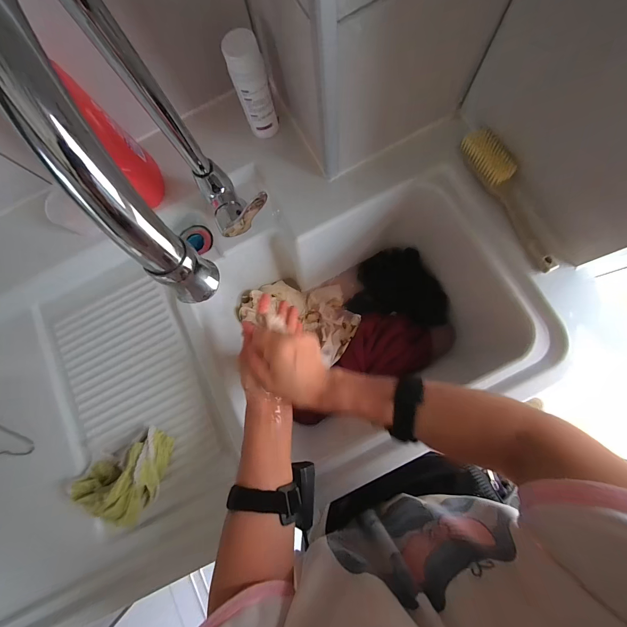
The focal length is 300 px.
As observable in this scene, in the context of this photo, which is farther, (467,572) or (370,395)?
(370,395)

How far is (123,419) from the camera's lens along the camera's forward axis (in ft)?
1.543

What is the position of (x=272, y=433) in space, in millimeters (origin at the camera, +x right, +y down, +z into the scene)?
(-48, 140, 346)

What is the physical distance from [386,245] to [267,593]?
557 millimetres

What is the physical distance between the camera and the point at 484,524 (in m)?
0.285

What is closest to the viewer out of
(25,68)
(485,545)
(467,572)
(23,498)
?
(25,68)

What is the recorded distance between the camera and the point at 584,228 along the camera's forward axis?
39.0 cm

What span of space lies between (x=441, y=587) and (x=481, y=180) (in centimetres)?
47.5

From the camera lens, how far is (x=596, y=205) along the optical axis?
0.366 meters

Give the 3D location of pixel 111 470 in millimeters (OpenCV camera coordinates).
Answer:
(-309, 240, 454)

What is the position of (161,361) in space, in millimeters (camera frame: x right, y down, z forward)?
(-250, 79, 489)

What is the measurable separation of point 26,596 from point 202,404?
694mm

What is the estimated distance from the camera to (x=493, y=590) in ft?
0.670

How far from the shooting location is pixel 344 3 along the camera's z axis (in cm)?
24.8

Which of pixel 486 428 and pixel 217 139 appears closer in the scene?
pixel 486 428

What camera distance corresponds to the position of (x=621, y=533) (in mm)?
161

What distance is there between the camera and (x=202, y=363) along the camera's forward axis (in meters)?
0.465

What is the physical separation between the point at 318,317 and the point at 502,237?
0.357 meters

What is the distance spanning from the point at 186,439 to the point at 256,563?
232 millimetres

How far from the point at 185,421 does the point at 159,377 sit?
0.084 metres

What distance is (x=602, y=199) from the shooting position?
14.11 inches

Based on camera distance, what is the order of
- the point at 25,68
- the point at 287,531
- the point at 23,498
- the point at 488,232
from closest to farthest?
the point at 25,68 → the point at 287,531 → the point at 488,232 → the point at 23,498

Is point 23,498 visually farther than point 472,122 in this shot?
Yes
